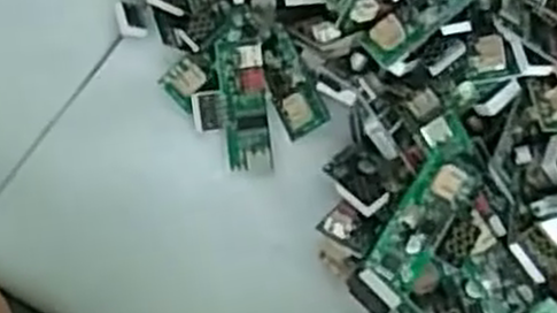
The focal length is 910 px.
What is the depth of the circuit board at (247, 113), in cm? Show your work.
Edge pixels: (238, 39), (252, 171)
Physical size ≈ 4.0 cm
Size in the image = √((252 - 238)² + (171 - 39)²) = 133 px
Distance = focal length · physical size / size in the image = 910 · 4.0 / 133 = 27.4 cm
